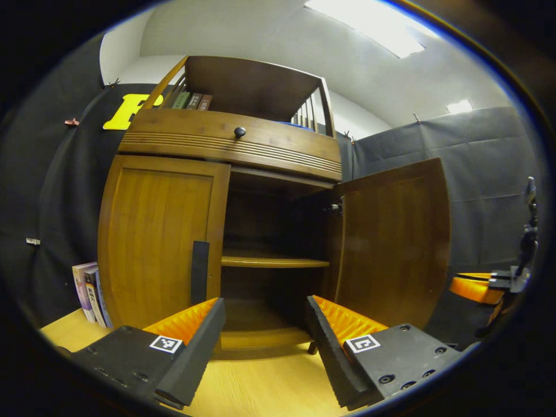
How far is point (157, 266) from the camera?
302mm

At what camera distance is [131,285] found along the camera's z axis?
0.27 m

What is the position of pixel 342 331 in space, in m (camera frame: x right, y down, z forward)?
(0.040, 0.081, 0.082)

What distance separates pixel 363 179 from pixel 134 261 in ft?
1.78

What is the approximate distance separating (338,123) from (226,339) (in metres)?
2.25

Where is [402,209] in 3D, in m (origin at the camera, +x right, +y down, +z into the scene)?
(0.237, 0.002, 0.293)

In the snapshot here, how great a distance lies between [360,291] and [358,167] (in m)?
1.22

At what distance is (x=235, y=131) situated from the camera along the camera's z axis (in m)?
0.37

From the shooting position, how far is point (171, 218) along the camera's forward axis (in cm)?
32.5

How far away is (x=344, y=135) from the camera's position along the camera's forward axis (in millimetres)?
1364

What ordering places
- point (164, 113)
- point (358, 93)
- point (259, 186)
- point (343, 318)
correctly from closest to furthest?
point (343, 318), point (164, 113), point (259, 186), point (358, 93)

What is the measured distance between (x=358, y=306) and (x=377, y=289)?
2.85 inches

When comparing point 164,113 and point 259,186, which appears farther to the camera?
point 259,186

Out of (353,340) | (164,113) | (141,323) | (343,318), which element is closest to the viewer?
(353,340)

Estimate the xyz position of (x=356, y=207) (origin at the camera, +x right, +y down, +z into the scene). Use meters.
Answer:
(0.184, -0.003, 0.408)

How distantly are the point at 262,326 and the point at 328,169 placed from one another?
23.55 inches

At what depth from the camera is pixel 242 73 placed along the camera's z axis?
0.60 meters

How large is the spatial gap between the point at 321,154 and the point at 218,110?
0.68 meters

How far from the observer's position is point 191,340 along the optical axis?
0.07 meters

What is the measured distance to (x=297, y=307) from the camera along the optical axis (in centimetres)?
57.0

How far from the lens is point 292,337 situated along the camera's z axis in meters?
0.44

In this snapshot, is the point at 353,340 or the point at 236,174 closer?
the point at 353,340
